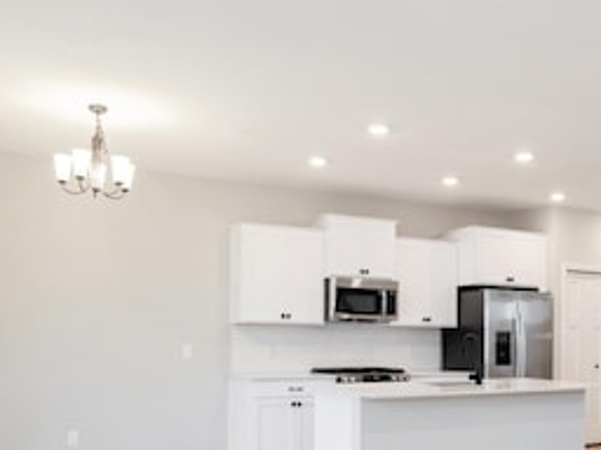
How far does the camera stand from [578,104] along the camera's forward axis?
14.2ft

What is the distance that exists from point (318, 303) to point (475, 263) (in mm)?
1768

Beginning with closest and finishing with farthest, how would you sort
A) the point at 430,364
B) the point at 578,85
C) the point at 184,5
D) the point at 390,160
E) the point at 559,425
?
the point at 184,5 < the point at 578,85 < the point at 559,425 < the point at 390,160 < the point at 430,364

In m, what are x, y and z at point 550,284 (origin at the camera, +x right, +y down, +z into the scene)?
(2.72, 0.65, 7.34)

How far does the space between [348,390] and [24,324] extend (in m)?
2.86

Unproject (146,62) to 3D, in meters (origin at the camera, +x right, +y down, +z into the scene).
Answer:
(-0.77, -0.82, 4.01)

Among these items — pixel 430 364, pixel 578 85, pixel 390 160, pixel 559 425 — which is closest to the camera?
pixel 578 85

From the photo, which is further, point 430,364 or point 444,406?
point 430,364

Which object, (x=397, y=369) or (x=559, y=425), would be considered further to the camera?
(x=397, y=369)

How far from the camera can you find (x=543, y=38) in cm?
346

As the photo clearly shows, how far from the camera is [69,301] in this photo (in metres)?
6.03

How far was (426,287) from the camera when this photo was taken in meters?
6.98

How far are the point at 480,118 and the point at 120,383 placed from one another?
3.65 meters

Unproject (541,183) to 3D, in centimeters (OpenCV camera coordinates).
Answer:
(227, -37, 651)

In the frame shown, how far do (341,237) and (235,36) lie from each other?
3203 mm

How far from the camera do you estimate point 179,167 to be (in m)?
6.30

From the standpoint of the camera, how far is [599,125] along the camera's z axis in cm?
470

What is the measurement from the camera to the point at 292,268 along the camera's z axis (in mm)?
6409

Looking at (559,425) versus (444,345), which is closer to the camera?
(559,425)

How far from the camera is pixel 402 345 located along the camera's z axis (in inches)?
281

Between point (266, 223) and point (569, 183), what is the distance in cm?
285

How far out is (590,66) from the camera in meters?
3.75

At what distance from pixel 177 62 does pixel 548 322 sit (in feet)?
16.0
